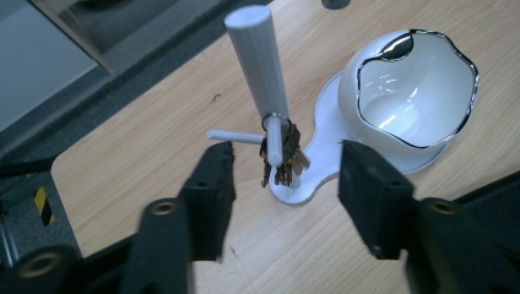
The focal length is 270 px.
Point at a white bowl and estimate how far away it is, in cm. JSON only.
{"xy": [406, 92], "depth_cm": 33.5}
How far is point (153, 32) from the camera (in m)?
1.329
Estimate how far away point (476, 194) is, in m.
0.286
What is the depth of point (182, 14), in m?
1.352
